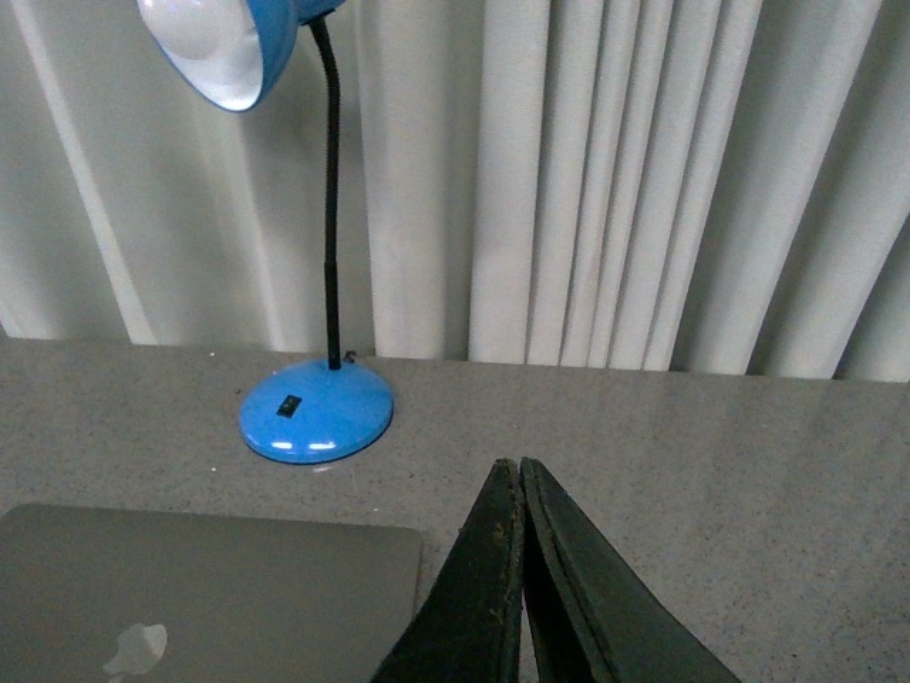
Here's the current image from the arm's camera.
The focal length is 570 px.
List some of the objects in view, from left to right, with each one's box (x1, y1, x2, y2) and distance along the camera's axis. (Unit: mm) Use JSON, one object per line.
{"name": "gray laptop", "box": [0, 505, 421, 683], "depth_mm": 361}
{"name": "white curtain", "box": [0, 0, 910, 381], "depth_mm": 487}
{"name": "blue desk lamp", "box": [138, 0, 392, 464], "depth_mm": 336}

